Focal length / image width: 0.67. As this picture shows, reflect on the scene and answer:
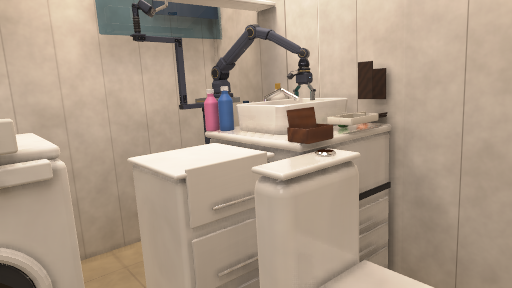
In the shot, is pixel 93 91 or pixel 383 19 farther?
pixel 93 91

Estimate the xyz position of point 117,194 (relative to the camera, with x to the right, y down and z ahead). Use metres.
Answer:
(-0.934, 0.340, 2.357)

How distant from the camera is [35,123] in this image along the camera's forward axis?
6.623ft

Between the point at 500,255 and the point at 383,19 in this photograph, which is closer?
the point at 500,255

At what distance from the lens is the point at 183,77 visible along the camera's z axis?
189.9 centimetres

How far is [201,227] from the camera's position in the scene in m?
1.160

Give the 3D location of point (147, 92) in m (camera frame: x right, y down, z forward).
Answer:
(-0.751, -0.356, 2.420)

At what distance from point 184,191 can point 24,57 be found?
4.935 ft

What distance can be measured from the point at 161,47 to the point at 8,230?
1.680 meters

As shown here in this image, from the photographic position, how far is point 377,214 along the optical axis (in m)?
1.664

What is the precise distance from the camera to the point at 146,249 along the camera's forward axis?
139.8 cm

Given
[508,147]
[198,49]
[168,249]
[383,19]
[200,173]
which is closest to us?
[200,173]

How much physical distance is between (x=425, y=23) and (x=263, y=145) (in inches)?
33.80

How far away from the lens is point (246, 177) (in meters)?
1.248

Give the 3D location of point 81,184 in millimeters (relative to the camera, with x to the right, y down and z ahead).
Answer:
(-1102, 256, 2208)

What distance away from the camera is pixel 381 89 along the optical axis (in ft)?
5.441

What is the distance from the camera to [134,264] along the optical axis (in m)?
2.164

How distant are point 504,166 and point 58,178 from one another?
160.2 cm

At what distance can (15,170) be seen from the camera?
1033mm

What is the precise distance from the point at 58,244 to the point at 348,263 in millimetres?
959

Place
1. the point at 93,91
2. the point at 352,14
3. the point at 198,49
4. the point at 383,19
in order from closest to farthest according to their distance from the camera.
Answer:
the point at 383,19 → the point at 352,14 → the point at 93,91 → the point at 198,49

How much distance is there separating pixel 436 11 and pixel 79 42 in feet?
6.363

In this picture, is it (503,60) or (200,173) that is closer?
(200,173)
